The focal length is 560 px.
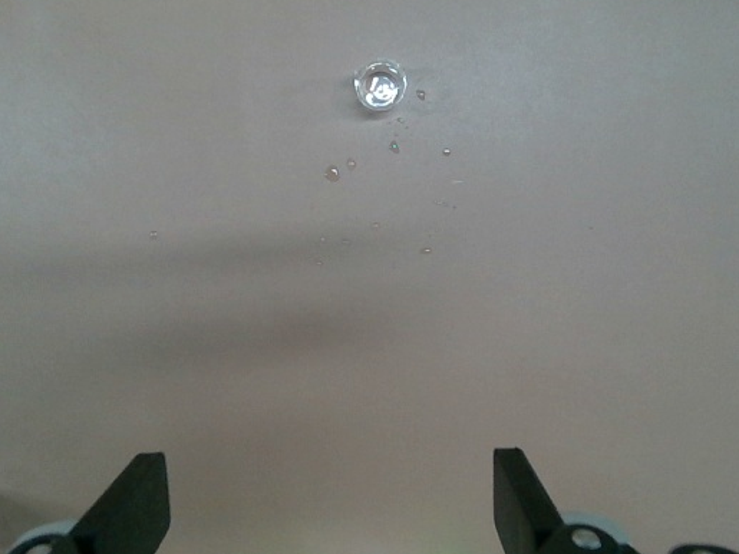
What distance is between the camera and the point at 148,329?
25.98 inches

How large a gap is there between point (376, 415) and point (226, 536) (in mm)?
258

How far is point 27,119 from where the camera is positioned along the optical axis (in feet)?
1.993

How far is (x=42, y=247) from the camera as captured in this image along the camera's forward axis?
64.0cm

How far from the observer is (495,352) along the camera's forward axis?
0.658 m

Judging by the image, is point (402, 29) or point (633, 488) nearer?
point (402, 29)

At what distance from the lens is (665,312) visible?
64.3 centimetres

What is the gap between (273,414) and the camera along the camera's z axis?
681mm

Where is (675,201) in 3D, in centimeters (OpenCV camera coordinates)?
(34.1, -8.4, 61.4)

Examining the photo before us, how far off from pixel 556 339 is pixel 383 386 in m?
0.210

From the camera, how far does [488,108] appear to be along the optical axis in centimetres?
59.5

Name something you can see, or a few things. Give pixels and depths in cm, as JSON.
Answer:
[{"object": "cup", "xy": [379, 85], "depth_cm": 59.1}]

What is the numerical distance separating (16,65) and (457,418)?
642 mm

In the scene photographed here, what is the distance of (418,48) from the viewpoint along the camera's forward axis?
582 millimetres

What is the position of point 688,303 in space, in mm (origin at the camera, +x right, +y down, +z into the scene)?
(369, 31, 640)

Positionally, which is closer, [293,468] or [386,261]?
[386,261]

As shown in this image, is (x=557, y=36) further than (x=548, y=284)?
No

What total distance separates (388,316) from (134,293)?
29.9 cm
